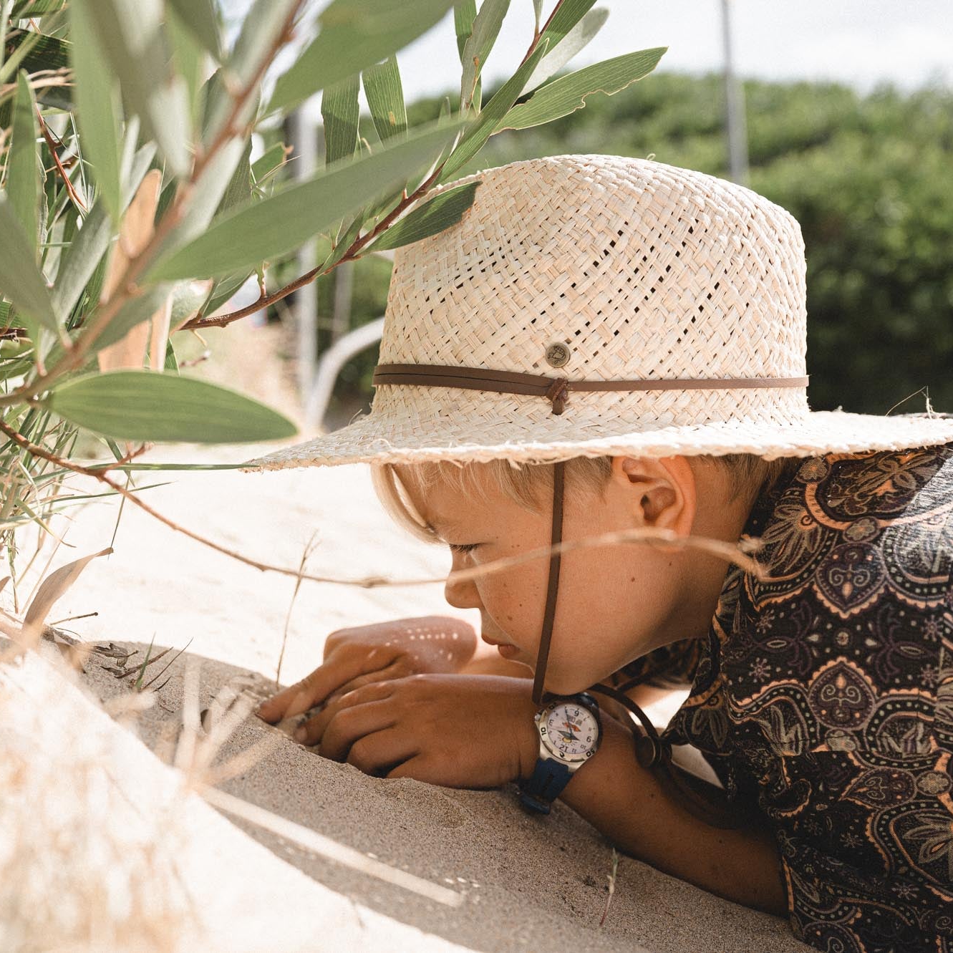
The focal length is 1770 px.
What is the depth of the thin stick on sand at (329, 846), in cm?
59.4
